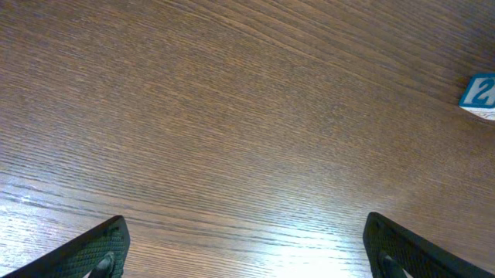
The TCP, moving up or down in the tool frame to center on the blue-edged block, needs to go 0.4 inches up.
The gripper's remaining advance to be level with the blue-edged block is 4.8 inches.
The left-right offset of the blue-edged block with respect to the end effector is 7.3 inches right.
